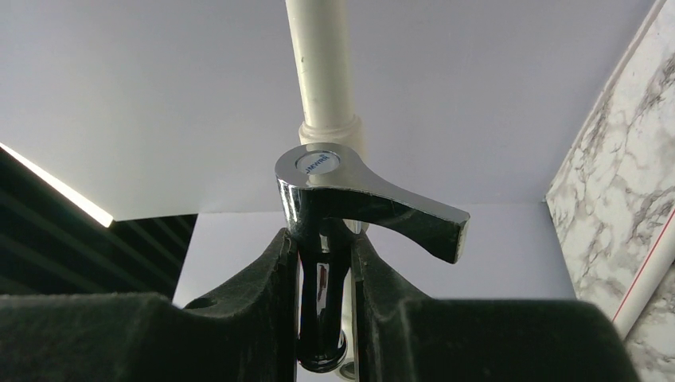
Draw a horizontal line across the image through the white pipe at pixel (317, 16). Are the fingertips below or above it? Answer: Below.
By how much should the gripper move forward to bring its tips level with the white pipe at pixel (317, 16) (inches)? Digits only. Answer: 2.4
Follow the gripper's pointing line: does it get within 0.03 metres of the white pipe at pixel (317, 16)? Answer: No.
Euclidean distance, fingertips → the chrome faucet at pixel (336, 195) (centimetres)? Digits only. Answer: 4.7
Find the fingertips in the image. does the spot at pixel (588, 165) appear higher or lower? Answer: Higher.
